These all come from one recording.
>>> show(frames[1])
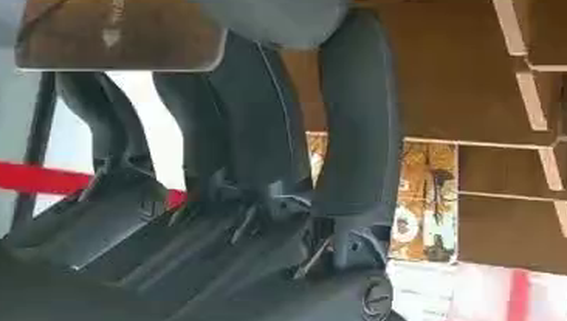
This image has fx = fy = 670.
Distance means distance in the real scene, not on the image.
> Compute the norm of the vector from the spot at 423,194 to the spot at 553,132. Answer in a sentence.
The straight-line distance between the spot at 423,194 and the spot at 553,132 is 48 mm.
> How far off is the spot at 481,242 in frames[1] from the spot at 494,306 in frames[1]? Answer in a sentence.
In the real scene, the spot at 494,306 in frames[1] and the spot at 481,242 in frames[1] are separated by 260 mm, point to point.
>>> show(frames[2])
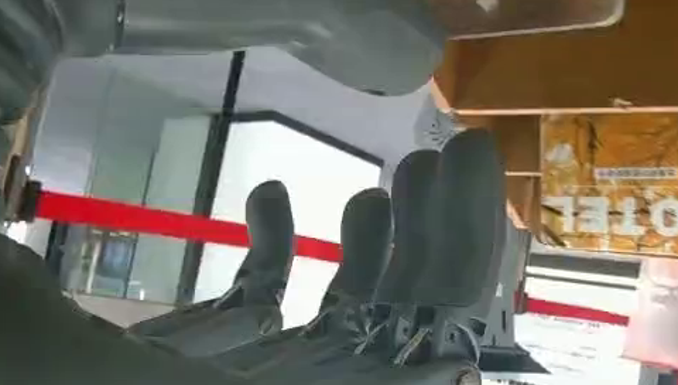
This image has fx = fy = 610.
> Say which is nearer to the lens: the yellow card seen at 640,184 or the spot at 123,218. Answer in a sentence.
Of the yellow card seen at 640,184 and the spot at 123,218, the shallower in depth is the yellow card seen at 640,184.
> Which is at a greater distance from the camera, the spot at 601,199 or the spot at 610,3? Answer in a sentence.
Of the spot at 601,199 and the spot at 610,3, the more distant from the viewpoint is the spot at 601,199.
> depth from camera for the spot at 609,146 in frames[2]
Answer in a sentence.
Relative to the camera, the spot at 609,146 in frames[2] sits at a depth of 162 mm.
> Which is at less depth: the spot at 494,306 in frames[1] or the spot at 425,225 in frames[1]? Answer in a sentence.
Between the spot at 494,306 in frames[1] and the spot at 425,225 in frames[1], the one that comes first in depth is the spot at 425,225 in frames[1].
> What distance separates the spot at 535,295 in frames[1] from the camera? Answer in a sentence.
The camera sees the spot at 535,295 in frames[1] at a depth of 428 mm.
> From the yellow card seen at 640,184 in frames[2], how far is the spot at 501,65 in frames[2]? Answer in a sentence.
The yellow card seen at 640,184 in frames[2] and the spot at 501,65 in frames[2] sit about 50 mm from each other.
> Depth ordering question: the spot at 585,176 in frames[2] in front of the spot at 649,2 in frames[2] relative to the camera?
nope
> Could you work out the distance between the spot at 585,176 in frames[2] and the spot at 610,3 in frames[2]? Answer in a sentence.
The estimated distance from the spot at 610,3 in frames[2] to the spot at 585,176 in frames[2] is 70 mm.
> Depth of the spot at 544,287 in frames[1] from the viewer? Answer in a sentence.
The distance from the camera to the spot at 544,287 in frames[1] is 427 mm.
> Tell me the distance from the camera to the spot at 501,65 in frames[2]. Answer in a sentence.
The spot at 501,65 in frames[2] sits 164 mm from the camera.
